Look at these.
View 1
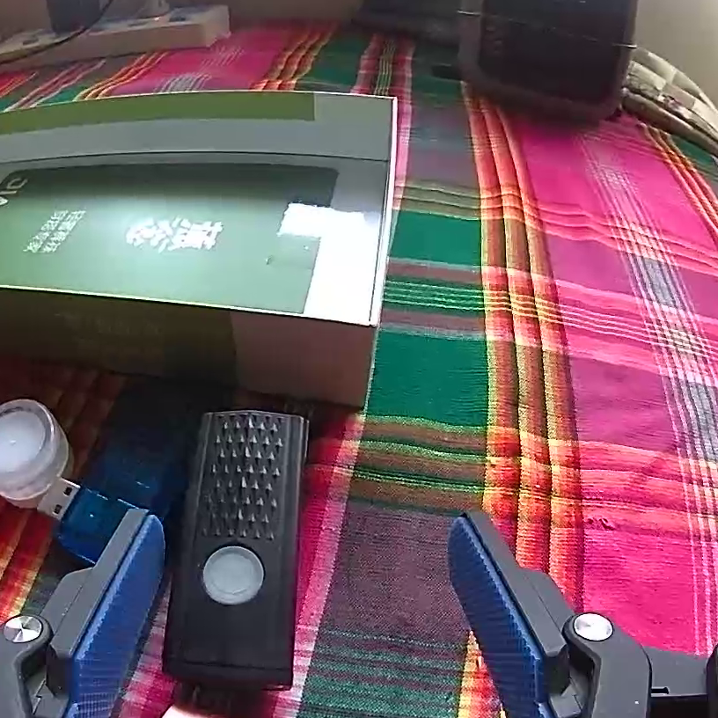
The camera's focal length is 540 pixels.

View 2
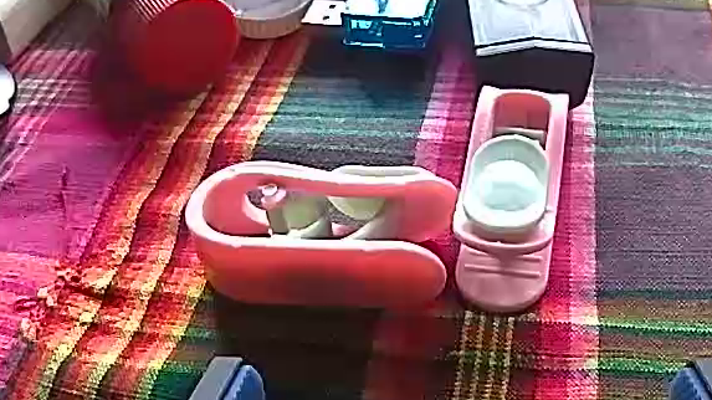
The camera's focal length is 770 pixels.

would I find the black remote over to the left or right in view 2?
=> right
